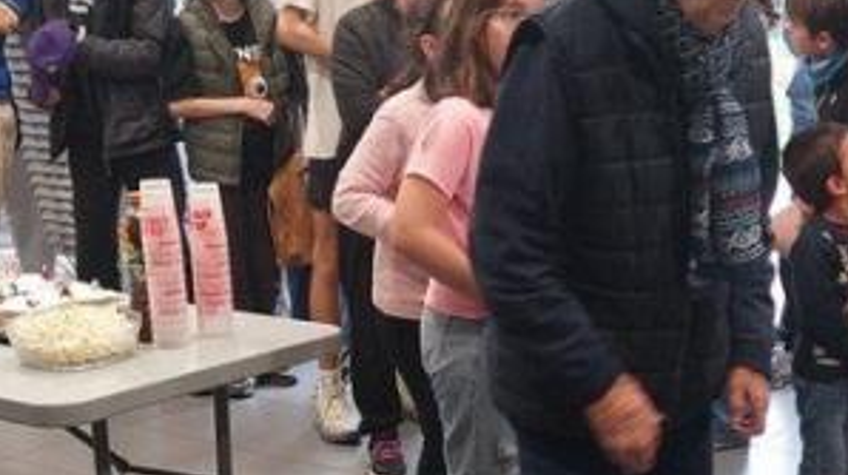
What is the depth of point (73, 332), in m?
2.293
